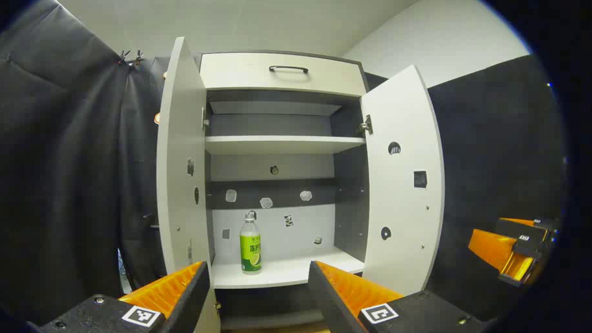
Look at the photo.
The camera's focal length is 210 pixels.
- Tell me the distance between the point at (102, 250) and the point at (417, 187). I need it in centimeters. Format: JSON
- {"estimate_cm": 96.9}
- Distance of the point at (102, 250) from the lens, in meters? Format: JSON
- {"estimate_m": 0.423}
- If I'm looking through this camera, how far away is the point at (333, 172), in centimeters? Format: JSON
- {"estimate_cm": 81.4}
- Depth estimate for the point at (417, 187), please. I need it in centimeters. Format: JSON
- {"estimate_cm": 39.5}
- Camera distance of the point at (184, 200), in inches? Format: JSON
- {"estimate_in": 10.8}
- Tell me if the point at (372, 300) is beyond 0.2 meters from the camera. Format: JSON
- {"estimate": false}
